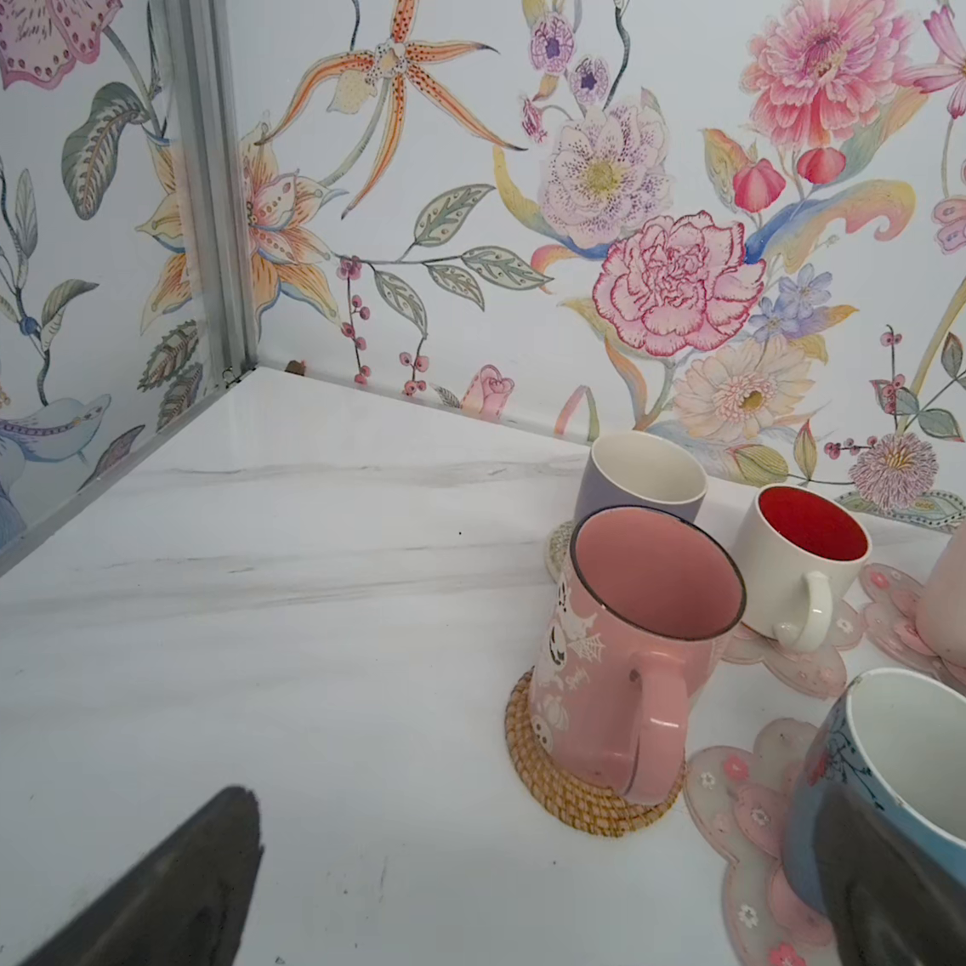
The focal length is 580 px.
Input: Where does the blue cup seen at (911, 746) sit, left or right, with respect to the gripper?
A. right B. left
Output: A.
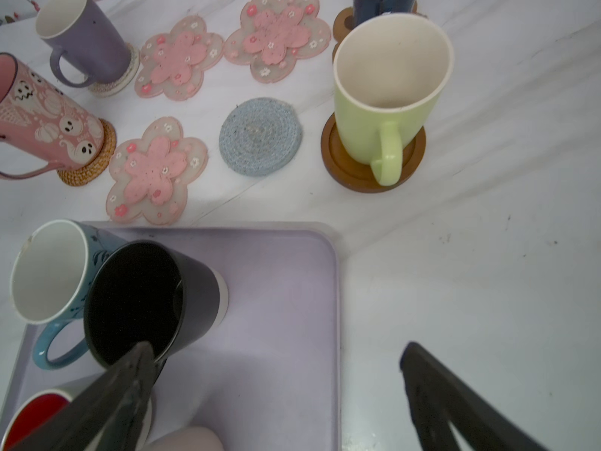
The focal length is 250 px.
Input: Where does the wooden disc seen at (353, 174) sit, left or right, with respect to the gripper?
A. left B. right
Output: B.
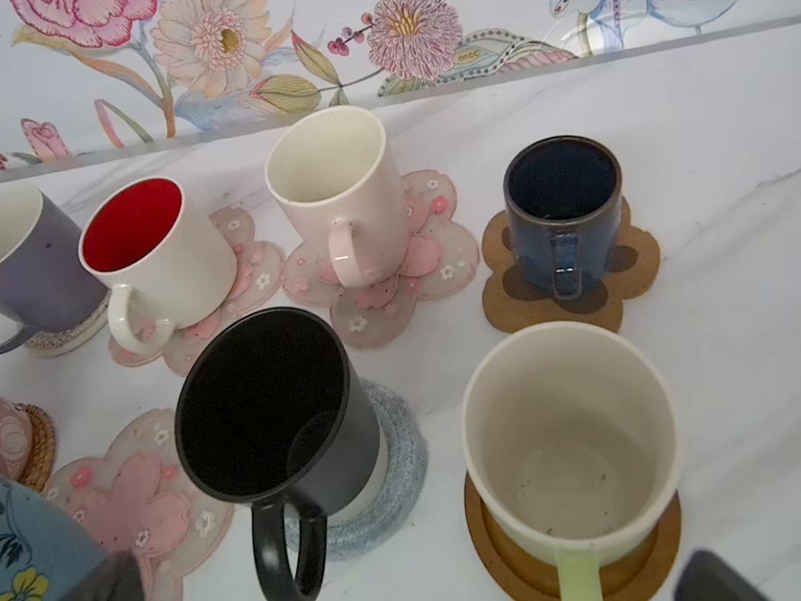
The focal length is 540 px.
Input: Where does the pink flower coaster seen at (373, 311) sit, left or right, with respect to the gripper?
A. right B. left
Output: B.
